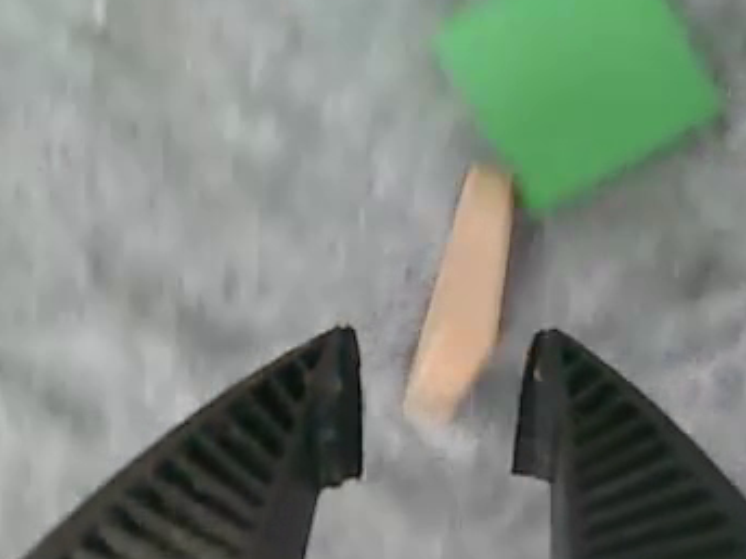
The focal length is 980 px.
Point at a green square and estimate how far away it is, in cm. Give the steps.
Pixel: (580, 76)
Endpoints: (479, 124), (675, 13)
Size in pixels = sqrt((675 - 479)^2 + (124 - 13)^2) = 225 px
True size: about 3.7 cm
Distance = focal length * true size / size in pixels = 980 * 3.7 / 225 = 16.1 cm
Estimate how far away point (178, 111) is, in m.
0.17
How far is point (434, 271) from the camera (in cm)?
17.4
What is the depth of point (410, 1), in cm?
16.5
